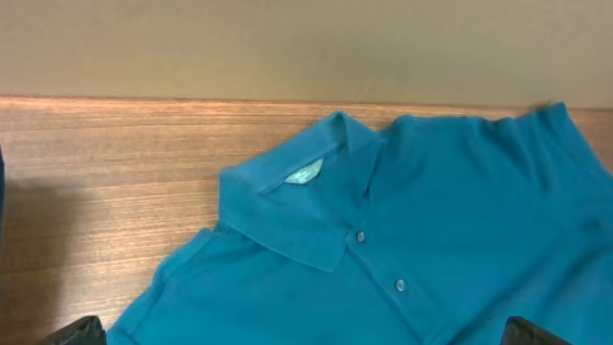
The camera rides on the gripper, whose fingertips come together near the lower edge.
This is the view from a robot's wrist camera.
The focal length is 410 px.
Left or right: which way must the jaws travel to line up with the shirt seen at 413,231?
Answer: Right
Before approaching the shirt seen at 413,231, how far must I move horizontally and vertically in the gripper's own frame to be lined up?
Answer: 0.112 m to the right; 0.152 m down
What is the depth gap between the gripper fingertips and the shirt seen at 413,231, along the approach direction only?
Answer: About 0.294 m
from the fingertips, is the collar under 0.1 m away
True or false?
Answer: False
